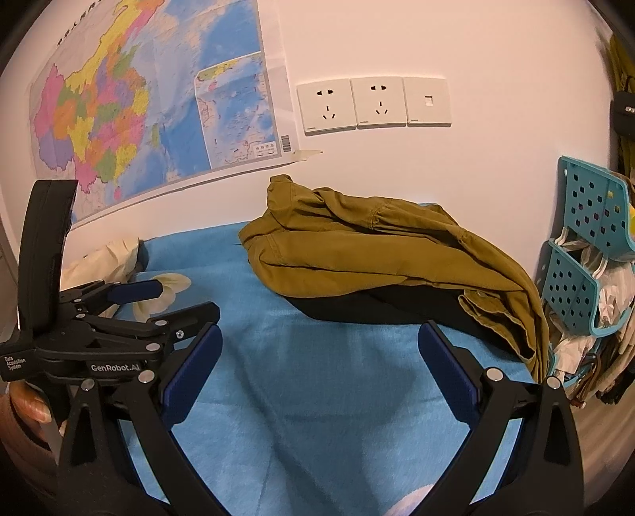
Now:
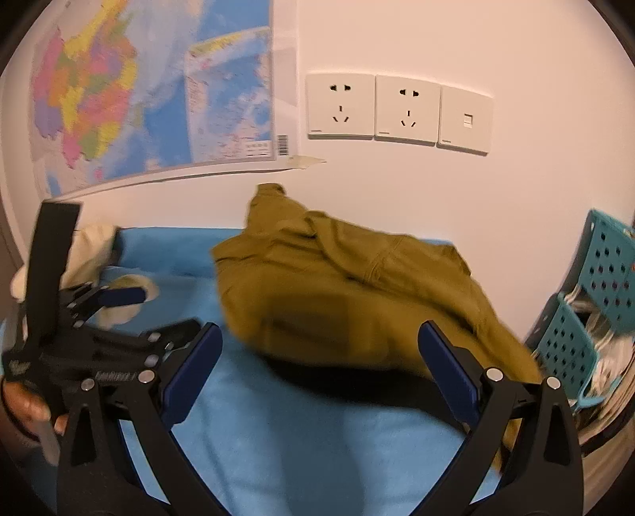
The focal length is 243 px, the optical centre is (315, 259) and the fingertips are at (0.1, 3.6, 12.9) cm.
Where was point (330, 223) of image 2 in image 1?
[334, 194]
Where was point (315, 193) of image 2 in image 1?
[316, 179]
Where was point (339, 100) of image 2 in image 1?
[325, 102]
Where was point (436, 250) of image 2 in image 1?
[425, 208]
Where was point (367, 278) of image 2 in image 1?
[370, 224]
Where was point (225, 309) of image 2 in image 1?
[258, 271]
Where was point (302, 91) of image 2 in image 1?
[295, 99]
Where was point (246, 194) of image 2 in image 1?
[260, 189]
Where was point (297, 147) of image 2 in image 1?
[297, 144]
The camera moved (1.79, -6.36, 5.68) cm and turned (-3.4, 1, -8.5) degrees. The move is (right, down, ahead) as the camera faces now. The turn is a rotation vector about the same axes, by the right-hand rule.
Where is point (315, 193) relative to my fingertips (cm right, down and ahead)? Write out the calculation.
Same point in image 1: (316, 179)
Lens distortion: too large to triangulate
Depth ≈ 31.3 cm
Right of the camera ≈ 0.0 cm
Down from the camera ≈ -8.7 cm
From the fingertips = (right, down, depth) - fingertips = (0.0, -8.7, 31.3) - (0.1, 3.6, 12.9) = (-0.1, -12.3, 18.4) cm
Would the fingertips close on that exact spot? no
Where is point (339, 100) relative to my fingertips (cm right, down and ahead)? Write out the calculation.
Same point in image 1: (325, 102)
Lens distortion: too large to triangulate
Depth ≈ 24.2 cm
Right of the camera ≈ 2.7 cm
Down from the camera ≈ -18.8 cm
From the fingertips = (right, down, depth) - fingertips = (2.7, -18.8, 24.2) - (0.1, 3.6, 12.9) = (2.6, -22.4, 11.3) cm
Would the fingertips close on that exact spot? no
